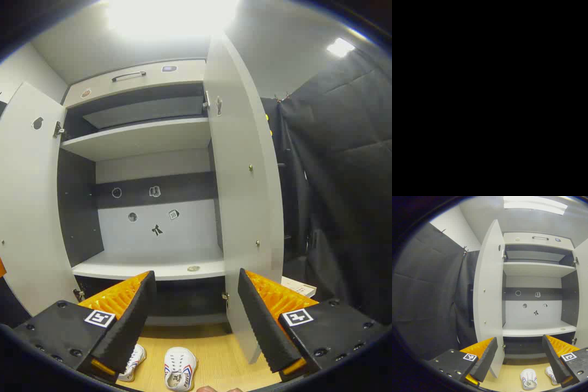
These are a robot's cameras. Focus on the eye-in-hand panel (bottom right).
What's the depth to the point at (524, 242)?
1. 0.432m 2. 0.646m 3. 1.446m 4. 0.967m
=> 1. 0.432m
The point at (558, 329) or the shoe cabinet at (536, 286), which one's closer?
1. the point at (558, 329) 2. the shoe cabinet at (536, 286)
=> 1. the point at (558, 329)
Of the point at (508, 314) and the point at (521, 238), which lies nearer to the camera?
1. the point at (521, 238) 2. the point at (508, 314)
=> 1. the point at (521, 238)
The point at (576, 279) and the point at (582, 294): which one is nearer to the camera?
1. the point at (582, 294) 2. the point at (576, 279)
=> 1. the point at (582, 294)
